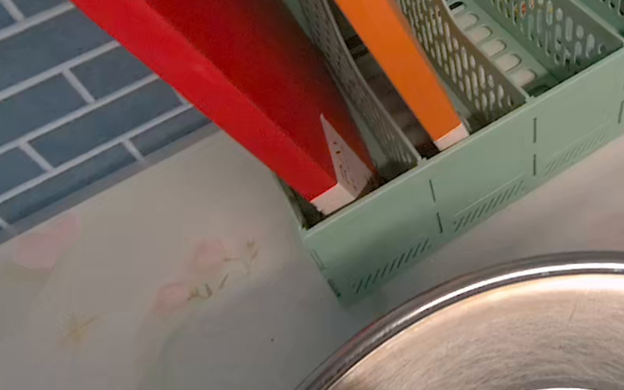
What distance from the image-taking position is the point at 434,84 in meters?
0.279

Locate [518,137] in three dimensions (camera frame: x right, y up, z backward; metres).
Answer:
(0.136, 0.034, -0.328)

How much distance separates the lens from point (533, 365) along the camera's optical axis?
196mm

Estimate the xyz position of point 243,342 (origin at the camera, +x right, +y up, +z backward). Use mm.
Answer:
(-41, -92, -397)

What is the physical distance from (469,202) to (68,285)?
31.6 centimetres

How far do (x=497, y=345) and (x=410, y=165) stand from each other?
0.554 ft

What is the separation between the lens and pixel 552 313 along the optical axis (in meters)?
0.180

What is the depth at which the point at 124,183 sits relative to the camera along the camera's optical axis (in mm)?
518

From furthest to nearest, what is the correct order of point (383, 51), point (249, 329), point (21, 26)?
point (21, 26), point (249, 329), point (383, 51)

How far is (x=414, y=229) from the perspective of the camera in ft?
1.155

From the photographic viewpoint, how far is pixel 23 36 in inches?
17.80

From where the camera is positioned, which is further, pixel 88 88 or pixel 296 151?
pixel 88 88

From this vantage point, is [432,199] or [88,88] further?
[88,88]

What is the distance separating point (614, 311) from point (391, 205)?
0.167 meters

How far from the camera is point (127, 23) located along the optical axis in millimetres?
221

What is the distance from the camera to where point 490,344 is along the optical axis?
0.190 metres

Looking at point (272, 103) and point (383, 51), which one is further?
point (272, 103)

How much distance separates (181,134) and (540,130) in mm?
349

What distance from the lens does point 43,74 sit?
0.477 m

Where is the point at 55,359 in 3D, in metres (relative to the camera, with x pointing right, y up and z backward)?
(-0.170, -0.104, -0.444)

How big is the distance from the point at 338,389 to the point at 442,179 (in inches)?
6.94

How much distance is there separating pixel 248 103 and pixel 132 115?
29.3 centimetres

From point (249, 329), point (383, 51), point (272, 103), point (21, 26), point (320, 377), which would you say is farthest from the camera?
point (21, 26)
